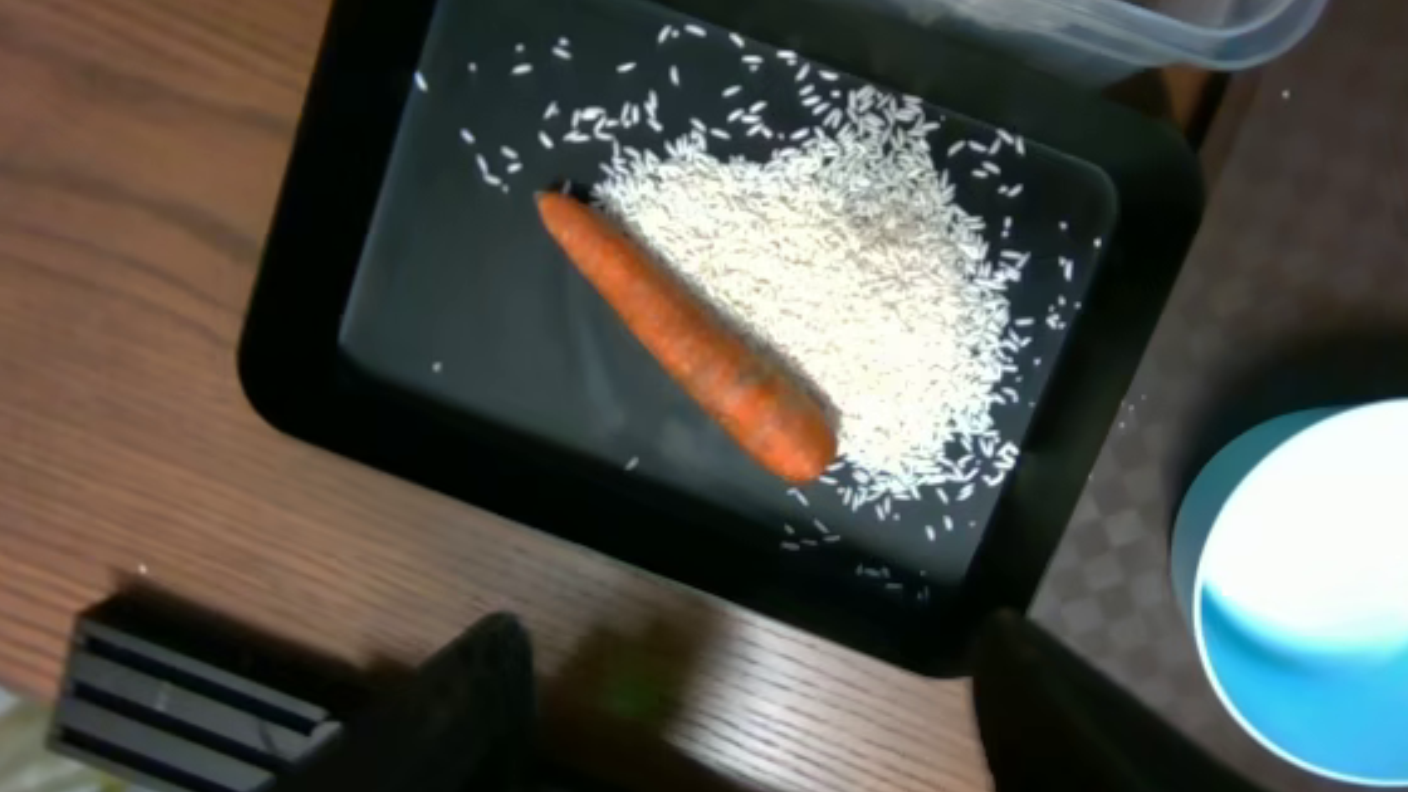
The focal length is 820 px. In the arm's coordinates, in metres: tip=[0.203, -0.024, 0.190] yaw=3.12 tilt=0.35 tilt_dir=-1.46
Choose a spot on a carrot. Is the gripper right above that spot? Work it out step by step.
Carrot: at (748, 393)
Where the gripper would land: (768, 413)
Offset right in the image ≈ -0.007 m
Offset up in the image ≈ 0.006 m
Image right, in the arm's axes = (cos(yaw), sin(yaw)) = (cos(3.12), sin(3.12)) = (-1.000, 0.022)
Image up, in the arm's axes = (-sin(yaw), cos(yaw)) = (-0.022, -1.000)
Move = offset right × image right + offset up × image up = -0.007 × (-1.000, 0.022) + 0.006 × (-0.022, -1.000) = (0.007, -0.006) m
Goal = tip + move = (0.203, -0.024) + (0.007, -0.006) = (0.210, -0.030) m
Distance to move = √(0.007² + (-0.006)²) = 0.009 m
Lined up (within 0.02 m)? 0.009 < 0.02, so yes
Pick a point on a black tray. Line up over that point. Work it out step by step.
Black tray: at (378, 393)
Where the gripper would land: (768, 413)
Offset right in the image ≈ -0.146 m
Offset up in the image ≈ 0.000 m
Image right, in the arm's axes = (cos(yaw), sin(yaw)) = (cos(3.12), sin(3.12)) = (-1.000, 0.022)
Image up, in the arm's axes = (-sin(yaw), cos(yaw)) = (-0.022, -1.000)
Move = offset right × image right + offset up × image up = -0.146 × (-1.000, 0.022) + 0.000 × (-0.022, -1.000) = (0.146, -0.003) m
Goal = tip + move = (0.203, -0.024) + (0.146, -0.003) = (0.349, -0.027) m
Distance to move = √(0.146² + (-0.003)²) = 0.146 m
Lined up already (within 0.02 m)? 0.146 ≥ 0.02, so no
